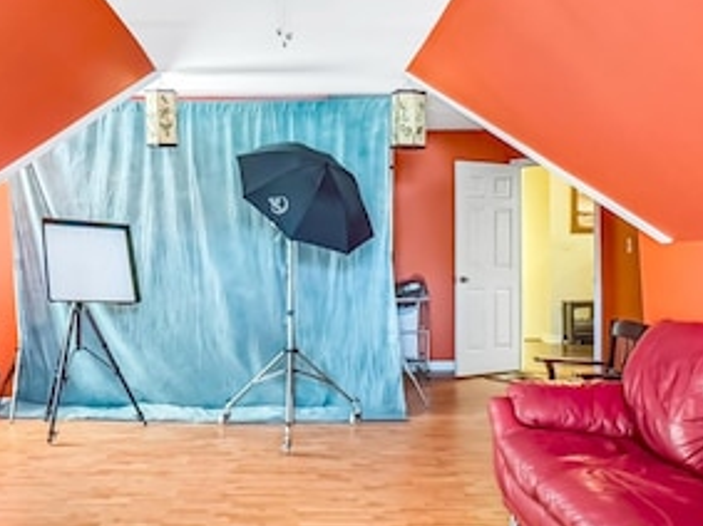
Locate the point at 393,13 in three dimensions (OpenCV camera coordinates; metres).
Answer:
(0.21, -1.27, 3.92)

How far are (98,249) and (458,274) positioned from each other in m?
3.61

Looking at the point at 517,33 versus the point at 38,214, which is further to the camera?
the point at 38,214

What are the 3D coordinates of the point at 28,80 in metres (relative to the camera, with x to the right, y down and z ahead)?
(-1.47, -0.83, 3.43)

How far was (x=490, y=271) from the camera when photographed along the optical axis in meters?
7.84

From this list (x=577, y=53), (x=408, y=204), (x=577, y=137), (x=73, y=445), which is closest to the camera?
(x=577, y=53)

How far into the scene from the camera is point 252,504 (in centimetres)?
392

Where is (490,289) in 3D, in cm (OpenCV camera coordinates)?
(136, 25, 783)

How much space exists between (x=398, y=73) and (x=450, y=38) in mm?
1192

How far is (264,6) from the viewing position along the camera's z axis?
379 centimetres

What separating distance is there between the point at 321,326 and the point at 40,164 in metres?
2.46

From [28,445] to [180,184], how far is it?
2.11 meters

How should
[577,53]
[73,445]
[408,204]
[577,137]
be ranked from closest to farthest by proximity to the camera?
[577,53] → [577,137] → [73,445] → [408,204]

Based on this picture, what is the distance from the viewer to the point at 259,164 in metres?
5.27

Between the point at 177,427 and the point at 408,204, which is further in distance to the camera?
the point at 408,204

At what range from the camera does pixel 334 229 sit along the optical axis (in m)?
5.29

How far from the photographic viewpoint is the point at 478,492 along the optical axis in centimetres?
415

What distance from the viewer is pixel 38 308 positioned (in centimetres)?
581

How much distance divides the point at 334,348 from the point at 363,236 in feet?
2.94

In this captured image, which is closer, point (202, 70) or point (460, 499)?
point (460, 499)

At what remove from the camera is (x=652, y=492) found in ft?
8.69

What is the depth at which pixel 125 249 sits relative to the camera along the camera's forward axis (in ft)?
18.7

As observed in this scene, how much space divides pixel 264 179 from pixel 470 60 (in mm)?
1772
